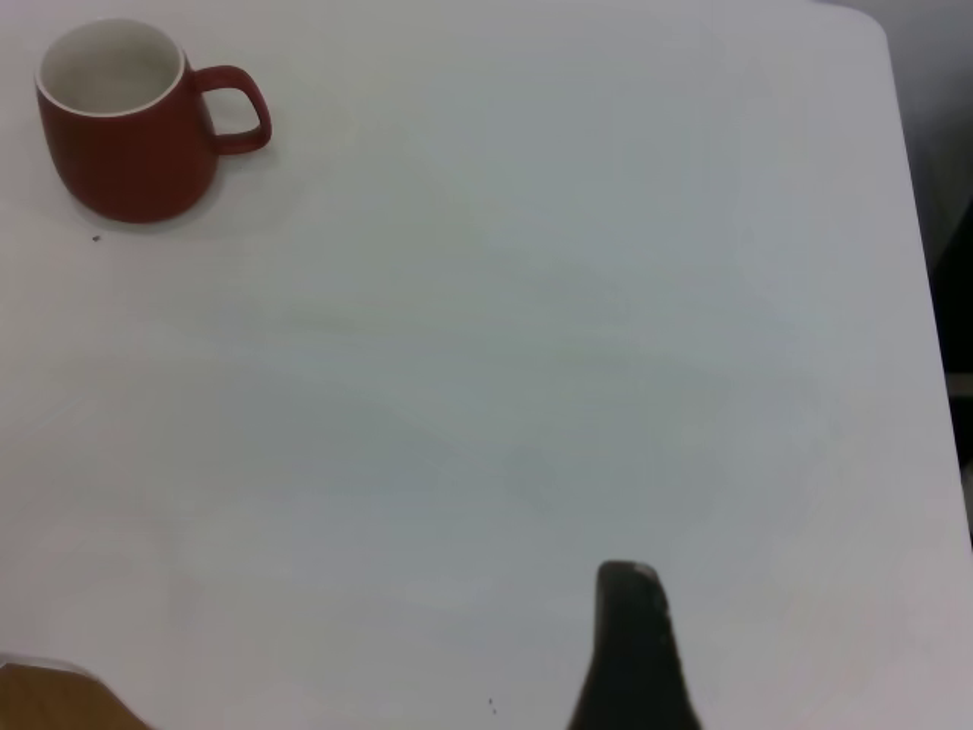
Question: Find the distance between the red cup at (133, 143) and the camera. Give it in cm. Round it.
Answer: 51cm

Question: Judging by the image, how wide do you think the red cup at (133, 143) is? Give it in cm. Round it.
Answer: 10cm

